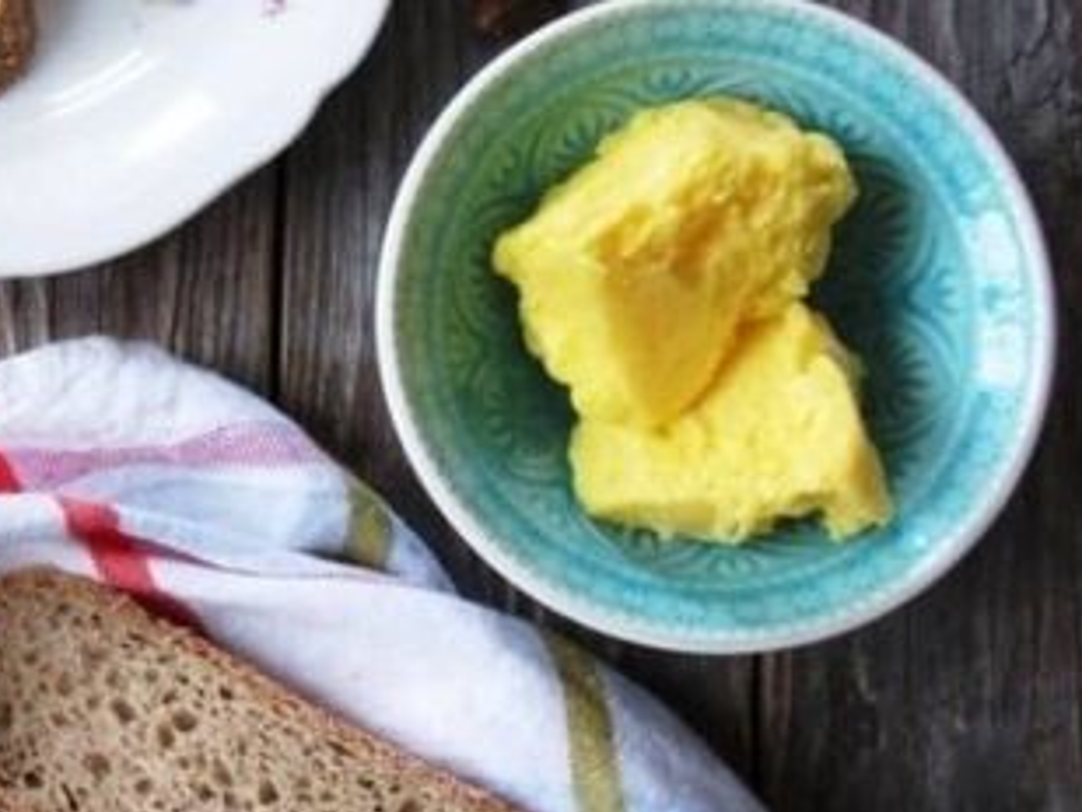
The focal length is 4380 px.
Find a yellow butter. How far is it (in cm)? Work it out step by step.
Location: (698, 323)
Edges: (649, 110), (747, 533)
Size in the image = sqrt((747 - 649)**2 + (533 - 110)**2) = 434 px
Real size ~ 8.1 cm
Distance = focal length * real size / size in the image = 4380 * 8.1 / 434 = 81.7 cm
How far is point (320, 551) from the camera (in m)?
0.860
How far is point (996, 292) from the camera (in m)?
0.825
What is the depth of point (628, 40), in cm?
82.7
